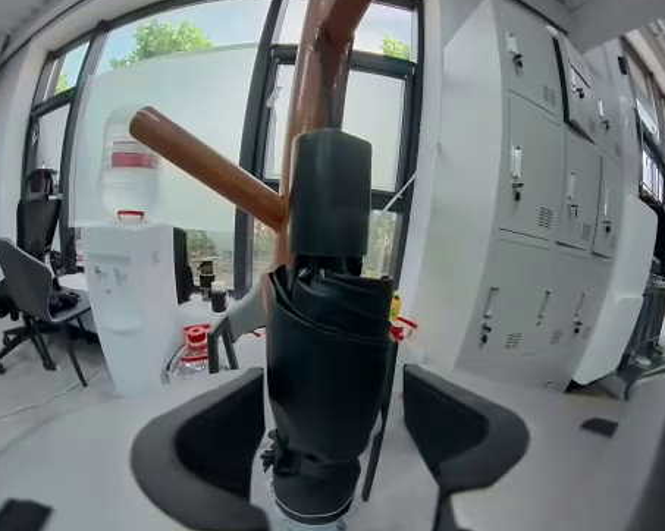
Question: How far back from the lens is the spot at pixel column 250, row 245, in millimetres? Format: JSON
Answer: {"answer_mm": 1230}

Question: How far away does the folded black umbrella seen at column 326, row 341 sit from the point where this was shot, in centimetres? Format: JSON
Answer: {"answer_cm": 8.3}

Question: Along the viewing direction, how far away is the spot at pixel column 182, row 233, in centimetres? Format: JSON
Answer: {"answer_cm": 118.3}

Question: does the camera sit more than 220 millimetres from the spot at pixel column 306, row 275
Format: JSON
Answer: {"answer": false}

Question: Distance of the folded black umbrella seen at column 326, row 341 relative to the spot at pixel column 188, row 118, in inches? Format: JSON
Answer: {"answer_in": 63.1}

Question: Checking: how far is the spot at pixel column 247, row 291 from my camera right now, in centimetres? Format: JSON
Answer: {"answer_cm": 126.0}

